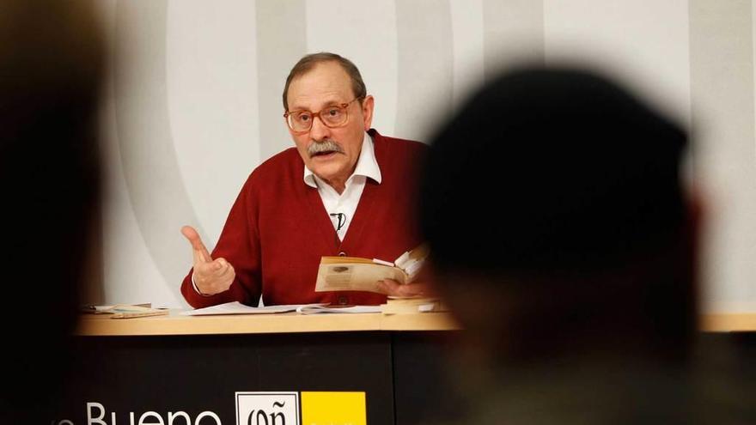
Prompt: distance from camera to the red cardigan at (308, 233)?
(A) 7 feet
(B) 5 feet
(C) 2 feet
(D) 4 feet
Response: (A)

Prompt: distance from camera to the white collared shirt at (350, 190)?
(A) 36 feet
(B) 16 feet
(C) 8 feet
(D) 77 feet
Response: (C)

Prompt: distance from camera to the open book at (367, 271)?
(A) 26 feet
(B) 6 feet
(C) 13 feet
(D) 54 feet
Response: (B)

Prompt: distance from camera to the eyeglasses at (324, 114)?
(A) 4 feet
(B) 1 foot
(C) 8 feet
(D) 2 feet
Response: (C)

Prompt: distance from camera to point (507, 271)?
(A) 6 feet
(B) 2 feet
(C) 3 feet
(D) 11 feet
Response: (C)

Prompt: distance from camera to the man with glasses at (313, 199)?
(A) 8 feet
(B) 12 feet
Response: (A)

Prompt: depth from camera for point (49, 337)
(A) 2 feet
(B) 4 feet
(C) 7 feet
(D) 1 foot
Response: (B)

